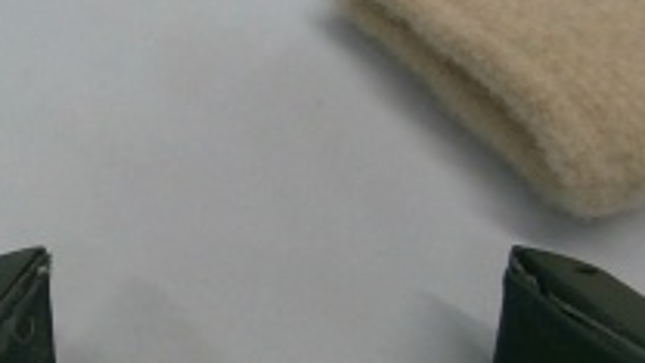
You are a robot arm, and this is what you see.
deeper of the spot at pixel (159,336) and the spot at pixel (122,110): the spot at pixel (122,110)
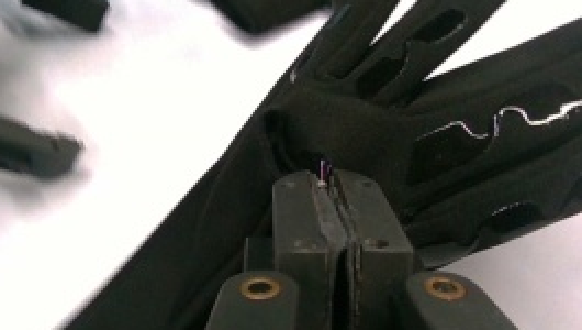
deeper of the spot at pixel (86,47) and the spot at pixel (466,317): the spot at pixel (86,47)
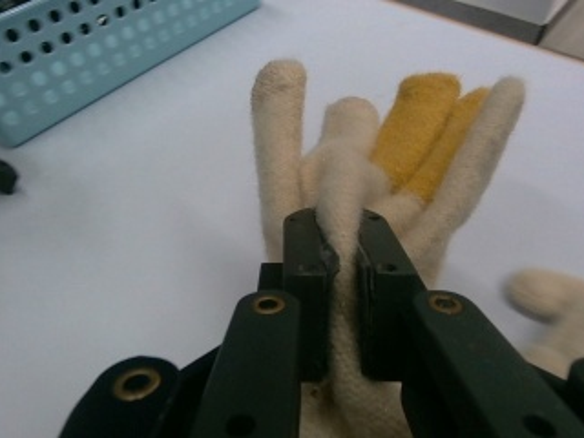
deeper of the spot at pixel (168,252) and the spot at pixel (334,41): the spot at pixel (334,41)
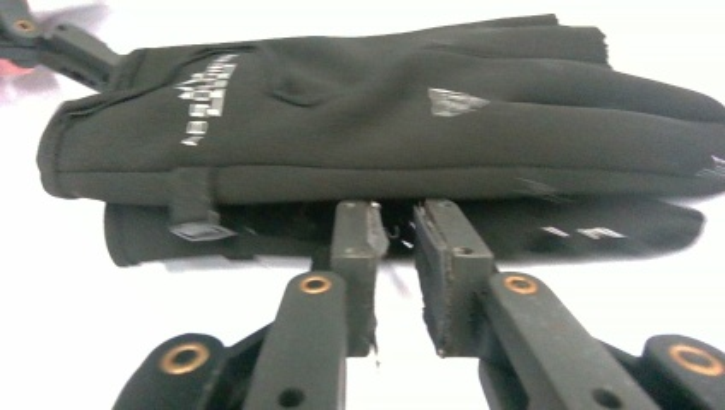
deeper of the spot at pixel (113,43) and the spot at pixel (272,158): the spot at pixel (113,43)
